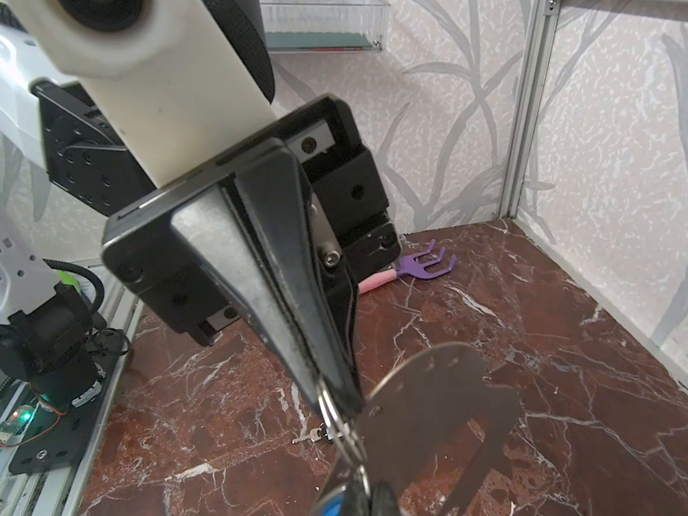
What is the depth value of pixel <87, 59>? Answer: Somewhere near 10.1 cm.
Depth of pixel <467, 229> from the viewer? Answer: Pixel <467, 229> sits about 78.8 cm away.
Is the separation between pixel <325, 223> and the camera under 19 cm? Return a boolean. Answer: True
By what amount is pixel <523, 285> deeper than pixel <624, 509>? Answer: by 27.8 cm
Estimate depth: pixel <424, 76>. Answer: Depth: 70.9 cm.
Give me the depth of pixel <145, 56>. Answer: About 10.7 cm from the camera.
